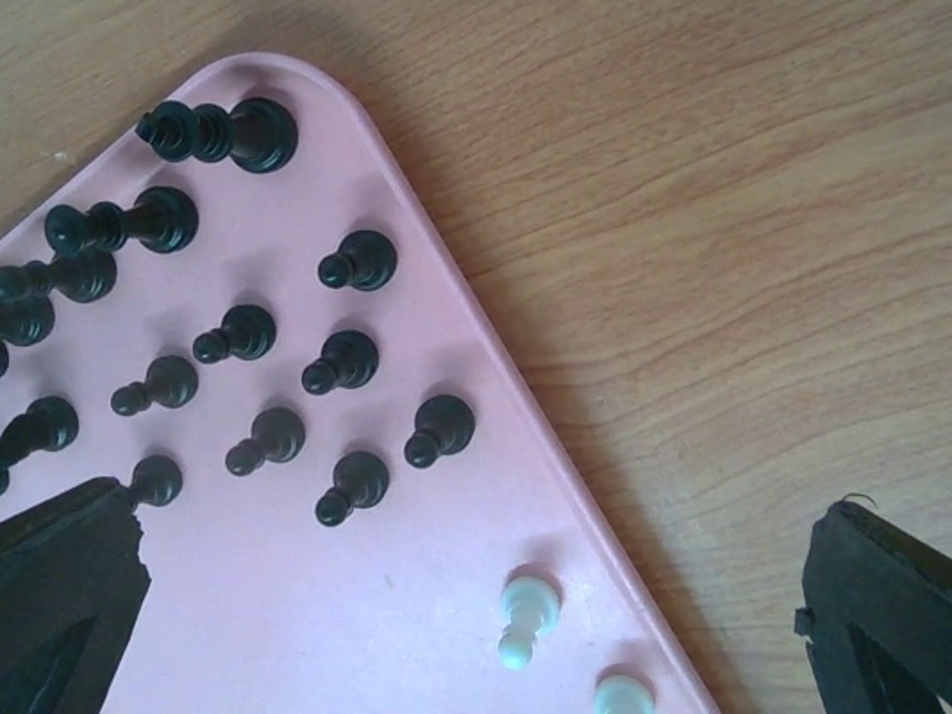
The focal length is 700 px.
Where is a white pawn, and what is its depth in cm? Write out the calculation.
Position in the image: (531, 606)
Opposite edges: (526, 664), (533, 577)
Size in the image = √((533 - 526)² + (664 - 577)²) = 87 px
Real size ≈ 2.2 cm
Depth = focal length · real size / size in the image = 700 · 2.2 / 87 = 17.7 cm
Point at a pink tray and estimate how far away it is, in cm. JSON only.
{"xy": [277, 611], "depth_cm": 21.3}
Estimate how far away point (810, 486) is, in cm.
16.5
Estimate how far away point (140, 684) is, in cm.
23.5
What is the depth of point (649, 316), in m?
0.17
